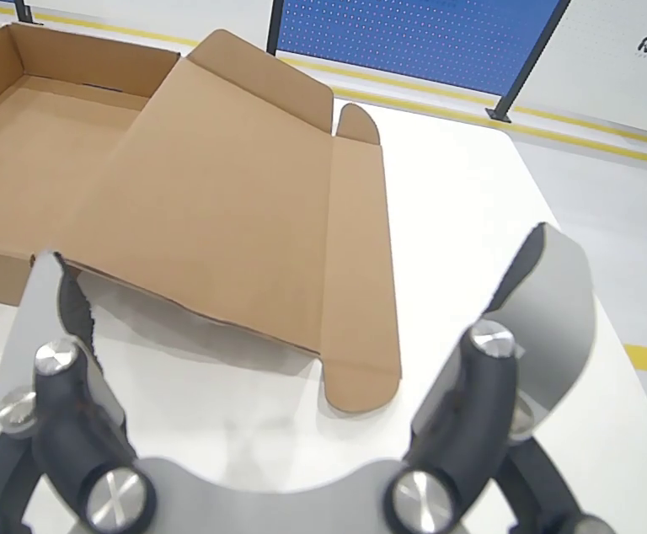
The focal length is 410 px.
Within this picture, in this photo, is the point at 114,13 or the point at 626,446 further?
the point at 114,13

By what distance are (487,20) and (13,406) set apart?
267.9 cm

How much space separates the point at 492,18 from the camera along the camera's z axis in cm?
215.2

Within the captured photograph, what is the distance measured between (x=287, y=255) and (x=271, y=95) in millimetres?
213

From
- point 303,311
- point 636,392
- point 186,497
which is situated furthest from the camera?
point 636,392

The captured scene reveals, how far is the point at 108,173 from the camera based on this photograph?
11.40 inches

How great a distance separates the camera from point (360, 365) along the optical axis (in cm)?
31.9

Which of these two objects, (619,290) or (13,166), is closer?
(13,166)

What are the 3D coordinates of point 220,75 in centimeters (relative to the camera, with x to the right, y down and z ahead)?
(-11.4, -21.4, 42.6)

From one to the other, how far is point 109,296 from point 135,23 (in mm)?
2523

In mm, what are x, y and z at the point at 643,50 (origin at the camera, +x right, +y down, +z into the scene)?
(1799, -1208, 2258)

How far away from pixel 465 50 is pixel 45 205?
2538 mm

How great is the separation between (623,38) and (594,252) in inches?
52.83

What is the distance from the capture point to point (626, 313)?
1.64 meters

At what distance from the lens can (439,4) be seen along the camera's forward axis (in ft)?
6.90

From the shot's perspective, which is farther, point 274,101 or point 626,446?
point 274,101

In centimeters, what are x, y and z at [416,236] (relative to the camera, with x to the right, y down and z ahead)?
(9.6, -3.2, 43.2)

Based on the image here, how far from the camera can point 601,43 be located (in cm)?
224.2

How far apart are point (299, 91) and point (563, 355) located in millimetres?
435

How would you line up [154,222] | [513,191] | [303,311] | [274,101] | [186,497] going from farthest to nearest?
1. [513,191]
2. [274,101]
3. [303,311]
4. [154,222]
5. [186,497]

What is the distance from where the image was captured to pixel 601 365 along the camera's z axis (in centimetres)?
38.2

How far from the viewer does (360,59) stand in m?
2.35

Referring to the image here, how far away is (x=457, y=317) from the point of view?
377 millimetres
